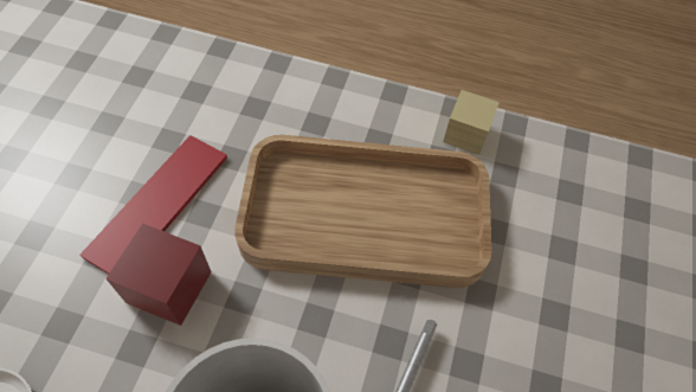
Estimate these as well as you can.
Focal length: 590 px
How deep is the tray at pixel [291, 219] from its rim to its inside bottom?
1.4 centimeters
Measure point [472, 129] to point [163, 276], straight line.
23.6 centimeters
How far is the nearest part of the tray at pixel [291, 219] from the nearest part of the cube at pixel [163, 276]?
2.2 centimeters
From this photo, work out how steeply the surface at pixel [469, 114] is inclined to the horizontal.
0°
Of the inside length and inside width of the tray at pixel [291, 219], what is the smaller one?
8.9 centimeters
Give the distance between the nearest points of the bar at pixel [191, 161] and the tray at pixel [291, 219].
2.1 centimeters
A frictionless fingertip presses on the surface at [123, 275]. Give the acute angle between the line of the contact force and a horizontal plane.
90°
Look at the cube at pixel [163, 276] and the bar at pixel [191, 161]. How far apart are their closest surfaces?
0.6 centimeters
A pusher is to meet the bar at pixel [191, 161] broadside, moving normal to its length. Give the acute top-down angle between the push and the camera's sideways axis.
28°
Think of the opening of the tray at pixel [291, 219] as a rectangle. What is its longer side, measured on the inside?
16.1 centimeters
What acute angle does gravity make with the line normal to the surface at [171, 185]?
0°
